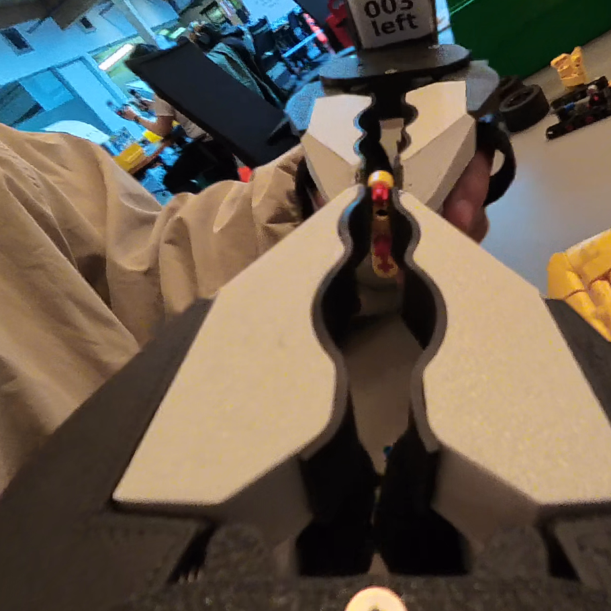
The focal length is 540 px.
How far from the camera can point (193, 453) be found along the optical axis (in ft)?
0.245

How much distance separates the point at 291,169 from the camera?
38.8 centimetres

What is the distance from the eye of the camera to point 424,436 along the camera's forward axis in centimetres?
7.2

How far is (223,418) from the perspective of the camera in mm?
78

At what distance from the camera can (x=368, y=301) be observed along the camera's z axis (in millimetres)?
376

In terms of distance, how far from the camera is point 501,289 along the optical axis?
0.307 feet

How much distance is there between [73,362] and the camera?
1.327 ft
